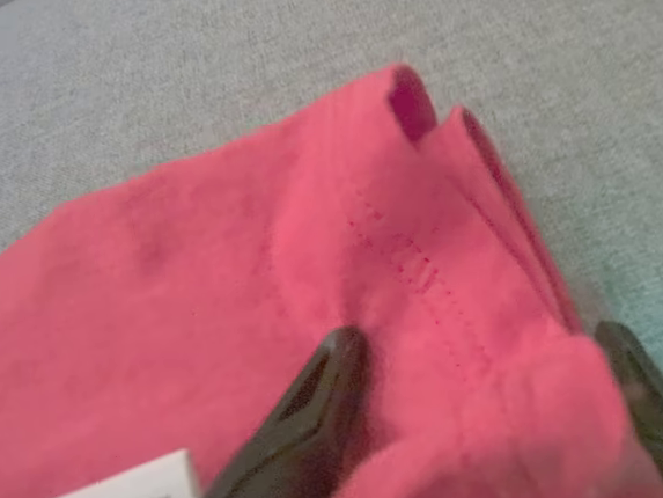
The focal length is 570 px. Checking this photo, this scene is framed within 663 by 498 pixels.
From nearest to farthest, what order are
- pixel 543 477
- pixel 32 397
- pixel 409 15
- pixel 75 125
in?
pixel 543 477 < pixel 32 397 < pixel 409 15 < pixel 75 125

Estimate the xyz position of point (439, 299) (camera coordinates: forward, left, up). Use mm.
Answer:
(97, -18, -9)

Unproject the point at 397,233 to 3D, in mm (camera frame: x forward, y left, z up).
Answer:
(101, -12, 3)

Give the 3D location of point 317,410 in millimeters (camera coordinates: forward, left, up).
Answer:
(86, 2, -24)

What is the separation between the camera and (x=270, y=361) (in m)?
0.108

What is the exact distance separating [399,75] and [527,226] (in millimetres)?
36

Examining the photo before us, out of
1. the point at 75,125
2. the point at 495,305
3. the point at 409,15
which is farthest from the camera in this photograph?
the point at 75,125

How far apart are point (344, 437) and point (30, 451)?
0.059 meters

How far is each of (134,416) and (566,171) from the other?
9.4 centimetres

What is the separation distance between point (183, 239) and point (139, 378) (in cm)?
3.2

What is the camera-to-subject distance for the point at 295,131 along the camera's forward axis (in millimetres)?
132

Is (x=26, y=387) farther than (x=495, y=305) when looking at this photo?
Yes

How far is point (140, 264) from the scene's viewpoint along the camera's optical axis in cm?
13.3

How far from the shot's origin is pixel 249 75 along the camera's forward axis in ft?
0.575

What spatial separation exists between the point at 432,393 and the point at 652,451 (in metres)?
0.036

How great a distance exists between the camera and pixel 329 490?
0.274 ft

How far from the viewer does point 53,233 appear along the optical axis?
0.143 m

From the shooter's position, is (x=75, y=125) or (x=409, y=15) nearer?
(x=409, y=15)

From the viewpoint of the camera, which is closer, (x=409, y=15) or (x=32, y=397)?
(x=32, y=397)

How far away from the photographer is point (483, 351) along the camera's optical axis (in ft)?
0.292

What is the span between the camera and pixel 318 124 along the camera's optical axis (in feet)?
0.399

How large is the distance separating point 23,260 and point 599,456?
0.130m

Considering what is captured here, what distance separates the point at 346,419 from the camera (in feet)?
0.298
